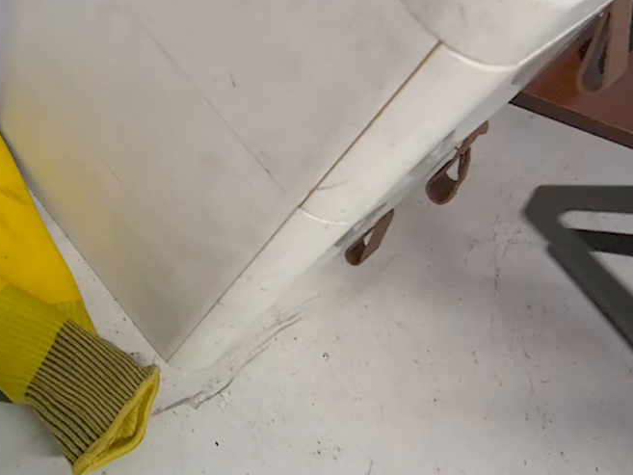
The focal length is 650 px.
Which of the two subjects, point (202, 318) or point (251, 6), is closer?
point (251, 6)

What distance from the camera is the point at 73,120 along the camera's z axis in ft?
1.002

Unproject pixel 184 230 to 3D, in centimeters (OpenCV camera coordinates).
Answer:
(-6.1, -0.3, 29.0)

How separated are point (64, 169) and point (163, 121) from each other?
97 millimetres

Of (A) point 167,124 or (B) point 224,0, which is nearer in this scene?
(B) point 224,0

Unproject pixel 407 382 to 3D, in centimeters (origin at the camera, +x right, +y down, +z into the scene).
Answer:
(5.4, 8.8, 43.6)

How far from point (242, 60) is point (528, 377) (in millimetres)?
348

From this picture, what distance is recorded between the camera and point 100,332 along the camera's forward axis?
0.343m

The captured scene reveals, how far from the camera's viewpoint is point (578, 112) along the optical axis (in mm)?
669

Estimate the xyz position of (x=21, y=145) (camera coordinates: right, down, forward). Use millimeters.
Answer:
(-169, -50, 348)

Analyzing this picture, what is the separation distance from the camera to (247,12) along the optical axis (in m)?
0.218

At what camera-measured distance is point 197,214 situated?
27.9 cm

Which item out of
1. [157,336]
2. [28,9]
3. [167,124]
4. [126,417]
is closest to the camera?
[167,124]

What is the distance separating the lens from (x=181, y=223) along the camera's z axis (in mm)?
288

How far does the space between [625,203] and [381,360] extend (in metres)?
0.174

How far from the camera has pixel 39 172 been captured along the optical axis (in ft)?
1.140

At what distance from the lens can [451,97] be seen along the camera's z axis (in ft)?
0.665

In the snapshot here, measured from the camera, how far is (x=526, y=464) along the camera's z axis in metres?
0.453

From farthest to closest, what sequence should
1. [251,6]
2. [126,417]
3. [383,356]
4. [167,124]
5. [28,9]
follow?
[383,356] → [126,417] → [28,9] → [167,124] → [251,6]

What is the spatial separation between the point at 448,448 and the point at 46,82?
0.313 metres

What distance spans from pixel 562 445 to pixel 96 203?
0.347 metres

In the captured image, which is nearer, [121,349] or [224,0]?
[224,0]

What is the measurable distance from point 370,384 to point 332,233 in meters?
0.185
